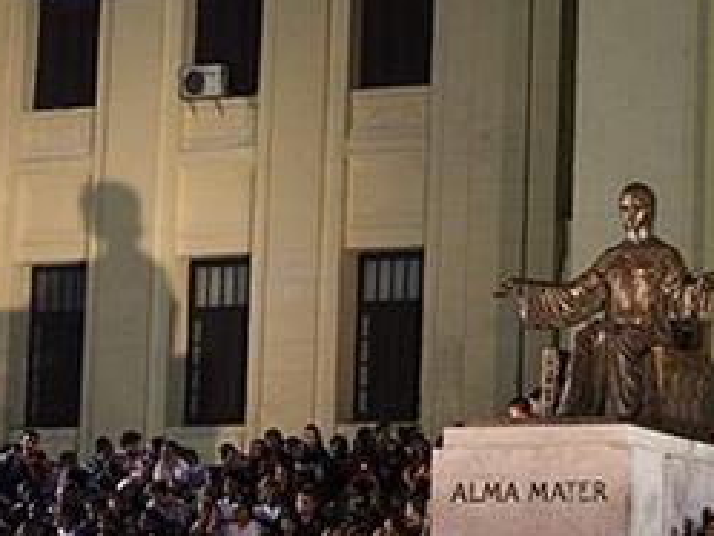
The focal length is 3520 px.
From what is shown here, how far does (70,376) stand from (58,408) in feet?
1.37

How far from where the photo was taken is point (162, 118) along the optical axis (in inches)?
1728

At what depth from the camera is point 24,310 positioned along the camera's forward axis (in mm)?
44392

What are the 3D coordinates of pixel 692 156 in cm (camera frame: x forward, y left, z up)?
(3720, -355, 118)

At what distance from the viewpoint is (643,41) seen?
37.5 m

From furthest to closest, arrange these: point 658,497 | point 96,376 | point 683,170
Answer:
point 96,376 → point 683,170 → point 658,497

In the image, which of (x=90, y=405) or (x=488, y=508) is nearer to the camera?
(x=488, y=508)

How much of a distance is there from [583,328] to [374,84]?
14.2 meters

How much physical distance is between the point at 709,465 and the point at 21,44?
59.9 ft

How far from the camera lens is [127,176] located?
43.9 meters

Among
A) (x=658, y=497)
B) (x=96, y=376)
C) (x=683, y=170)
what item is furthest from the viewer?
(x=96, y=376)

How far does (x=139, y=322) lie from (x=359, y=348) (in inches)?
117

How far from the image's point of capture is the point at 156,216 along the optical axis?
4379cm

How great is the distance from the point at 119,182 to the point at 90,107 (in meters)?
1.16

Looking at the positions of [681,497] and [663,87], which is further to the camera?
[663,87]

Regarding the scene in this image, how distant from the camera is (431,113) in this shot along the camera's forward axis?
42.1 metres

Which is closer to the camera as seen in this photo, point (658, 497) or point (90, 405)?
point (658, 497)

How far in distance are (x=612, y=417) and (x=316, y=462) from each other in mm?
5538

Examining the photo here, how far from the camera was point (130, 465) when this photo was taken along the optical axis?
116ft

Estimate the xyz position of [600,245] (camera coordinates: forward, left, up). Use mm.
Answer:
(37009, -2563, 241)

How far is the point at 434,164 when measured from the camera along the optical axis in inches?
1649

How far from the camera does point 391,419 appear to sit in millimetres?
41749

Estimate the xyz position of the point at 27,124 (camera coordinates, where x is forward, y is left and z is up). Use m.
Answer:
(44.77, 4.16, 1.81)
